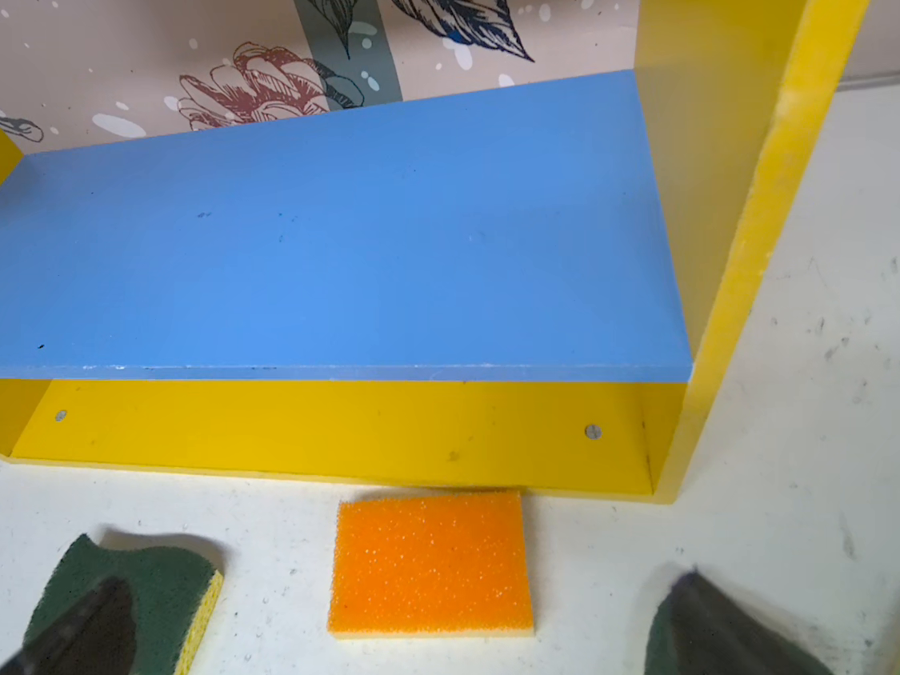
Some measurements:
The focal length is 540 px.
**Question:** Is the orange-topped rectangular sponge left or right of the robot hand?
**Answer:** The orange-topped rectangular sponge is positioned to the gripper's right.

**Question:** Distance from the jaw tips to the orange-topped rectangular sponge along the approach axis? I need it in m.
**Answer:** Along the tool axis, the orange-topped rectangular sponge sits beyond the tool tip by 0.155 m.

